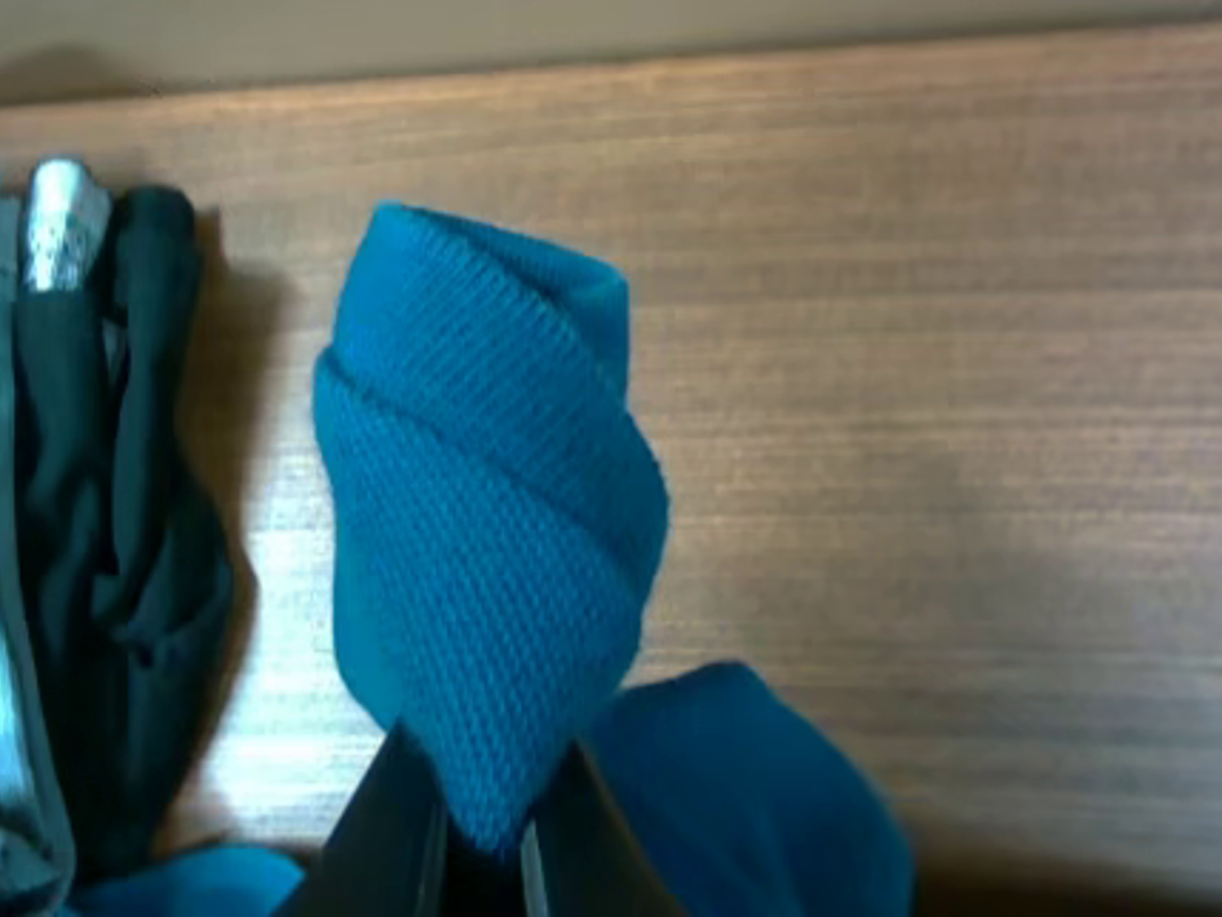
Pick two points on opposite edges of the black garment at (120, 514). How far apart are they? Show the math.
Physical size ≈ 18.7 cm
Edge pixels: (95, 262), (152, 832)
Size in pixels = √((152 − 95)² + (832 − 262)²) = 573 px
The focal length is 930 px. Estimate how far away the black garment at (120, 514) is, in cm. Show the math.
Distance from the camera = focal length × physical size / size in pixels = 930 × 18.7 / 573 = 30.4 cm
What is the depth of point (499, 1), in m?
0.313
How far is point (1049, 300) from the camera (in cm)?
28.9
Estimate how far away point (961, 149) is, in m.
0.307
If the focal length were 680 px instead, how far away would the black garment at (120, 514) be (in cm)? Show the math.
Distance from the camera = focal length × physical size / size in pixels = 680 × 18.7 / 573 = 22.2 cm
